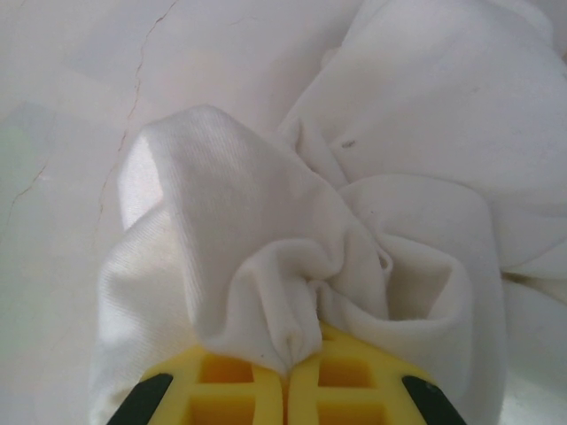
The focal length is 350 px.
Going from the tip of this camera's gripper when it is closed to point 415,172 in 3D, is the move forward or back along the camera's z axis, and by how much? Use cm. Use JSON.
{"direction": "forward", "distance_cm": 4.7}

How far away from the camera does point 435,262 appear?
0.104 metres

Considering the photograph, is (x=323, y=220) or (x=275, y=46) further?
(x=275, y=46)

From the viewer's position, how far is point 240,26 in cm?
23.1

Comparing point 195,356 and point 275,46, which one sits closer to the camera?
point 195,356

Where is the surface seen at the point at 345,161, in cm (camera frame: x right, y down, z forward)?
(2.9, -2.3, 15.6)

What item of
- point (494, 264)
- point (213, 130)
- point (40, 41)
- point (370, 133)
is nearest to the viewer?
point (213, 130)

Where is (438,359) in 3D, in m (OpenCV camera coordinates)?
(0.041, 0.038, 0.090)

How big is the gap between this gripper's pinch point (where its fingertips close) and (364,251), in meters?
0.032

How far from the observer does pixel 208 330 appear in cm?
7.1

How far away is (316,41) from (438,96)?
0.301 feet

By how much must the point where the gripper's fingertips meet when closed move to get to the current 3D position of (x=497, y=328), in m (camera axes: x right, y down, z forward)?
(0.071, 0.005, 0.022)

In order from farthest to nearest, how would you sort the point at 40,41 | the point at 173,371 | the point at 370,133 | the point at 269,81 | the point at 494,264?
the point at 40,41 > the point at 269,81 > the point at 370,133 > the point at 494,264 > the point at 173,371

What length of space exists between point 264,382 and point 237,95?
0.653 ft

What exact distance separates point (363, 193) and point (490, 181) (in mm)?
47

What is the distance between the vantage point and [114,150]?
0.945 feet

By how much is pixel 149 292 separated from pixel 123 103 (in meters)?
0.254

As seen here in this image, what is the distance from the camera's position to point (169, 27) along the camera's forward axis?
26.6 centimetres

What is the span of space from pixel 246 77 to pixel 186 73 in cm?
5.6

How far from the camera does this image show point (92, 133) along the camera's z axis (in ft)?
1.003

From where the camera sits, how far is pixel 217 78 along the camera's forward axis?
9.34 inches

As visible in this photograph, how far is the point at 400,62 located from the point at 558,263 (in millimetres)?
99

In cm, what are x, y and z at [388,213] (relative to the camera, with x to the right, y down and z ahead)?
(3.7, 0.0, 12.2)

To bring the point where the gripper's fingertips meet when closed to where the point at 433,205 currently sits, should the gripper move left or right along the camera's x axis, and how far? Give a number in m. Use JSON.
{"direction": "right", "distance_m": 0.052}

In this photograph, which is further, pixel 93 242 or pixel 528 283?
pixel 93 242

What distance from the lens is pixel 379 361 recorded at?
6.7 cm

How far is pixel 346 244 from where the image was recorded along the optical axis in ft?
0.316
